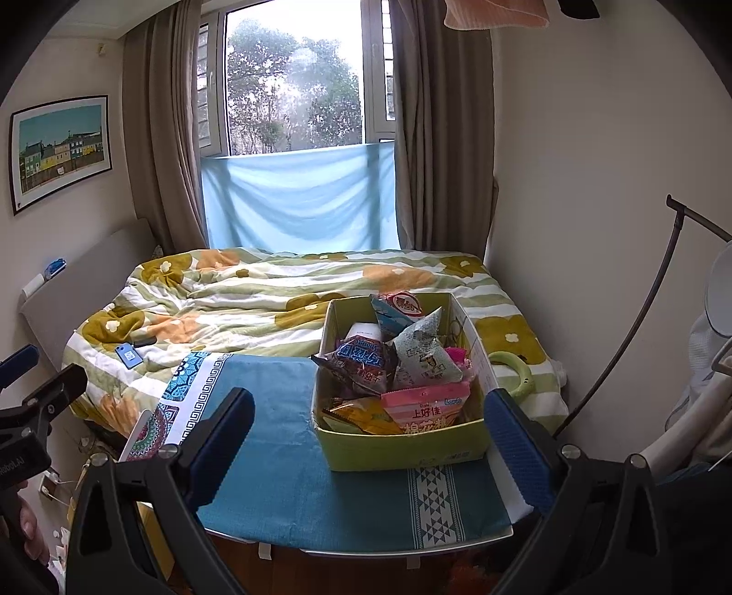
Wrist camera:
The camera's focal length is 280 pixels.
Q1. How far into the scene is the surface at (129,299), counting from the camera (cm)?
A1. 89.5 cm

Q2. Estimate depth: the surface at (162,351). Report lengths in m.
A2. 0.822 m

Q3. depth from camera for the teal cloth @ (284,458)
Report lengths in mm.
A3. 378 mm

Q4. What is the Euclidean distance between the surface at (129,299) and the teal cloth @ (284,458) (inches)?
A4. 42.0 in

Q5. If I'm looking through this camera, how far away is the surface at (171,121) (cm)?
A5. 102.2 cm

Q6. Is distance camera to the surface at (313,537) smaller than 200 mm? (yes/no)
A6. no

